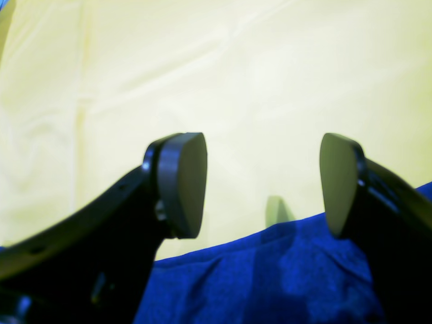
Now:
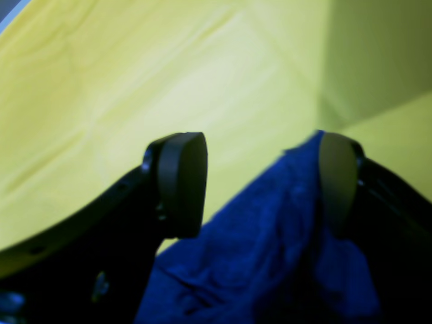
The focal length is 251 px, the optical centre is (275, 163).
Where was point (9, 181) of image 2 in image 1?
[122, 77]
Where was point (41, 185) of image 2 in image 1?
[159, 91]
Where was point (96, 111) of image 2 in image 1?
[239, 16]
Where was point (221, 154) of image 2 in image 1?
[419, 116]
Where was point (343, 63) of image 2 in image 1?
out of view
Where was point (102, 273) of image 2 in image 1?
on the gripper
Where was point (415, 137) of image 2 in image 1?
out of view
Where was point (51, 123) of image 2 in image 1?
[179, 20]
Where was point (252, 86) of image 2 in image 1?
out of view
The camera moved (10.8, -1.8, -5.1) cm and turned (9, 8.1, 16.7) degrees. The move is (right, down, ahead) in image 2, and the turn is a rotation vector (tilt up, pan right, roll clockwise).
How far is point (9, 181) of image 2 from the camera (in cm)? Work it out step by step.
In image 1: (122, 77)
Lens distortion: too large to triangulate
Depth ≈ 29.5 cm
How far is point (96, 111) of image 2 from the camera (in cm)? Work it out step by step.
In image 1: (239, 16)
Lens distortion: small
With the camera's turn undone = (239, 16) rotated by (-9, -8.1, -16.7) degrees = (172, 80)
Disparity in x = 172 − 96 = 76 px
Pixels from centre = 172 − 275 = -103 px
Depth = (focal length × move right − pixels from centre × move ahead) ÷ disparity = (251 × 10.8 − (-103) × (-5.1)) ÷ 76 = (2710.8 − 525.3) ÷ 76 = 2185.5 ÷ 76 = 28.8 cm
